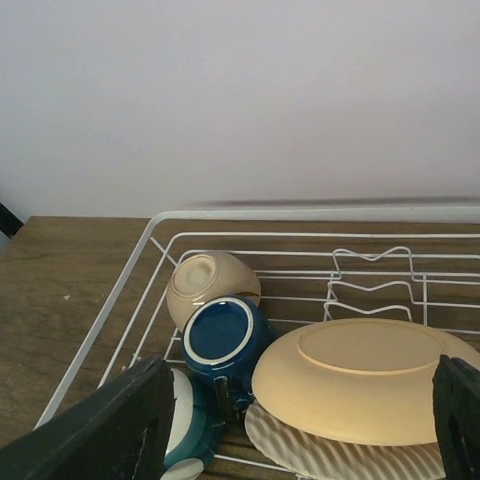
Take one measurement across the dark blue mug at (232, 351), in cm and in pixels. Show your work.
Physical size ≈ 8.0 cm
Opposite edges: (198, 376), (270, 325)
Size in the image = √((270 − 198)² + (376 − 325)²) = 88 px
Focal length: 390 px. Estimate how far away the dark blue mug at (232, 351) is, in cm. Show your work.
Depth = focal length × physical size ÷ size in the image = 390 × 8.0 ÷ 88 = 35.5 cm
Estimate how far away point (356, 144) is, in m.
0.454
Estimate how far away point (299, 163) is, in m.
0.497
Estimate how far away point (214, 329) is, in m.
0.372
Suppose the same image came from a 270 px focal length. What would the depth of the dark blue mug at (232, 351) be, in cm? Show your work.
Depth = focal length × physical size ÷ size in the image = 270 × 8.0 ÷ 88 = 24.5 cm
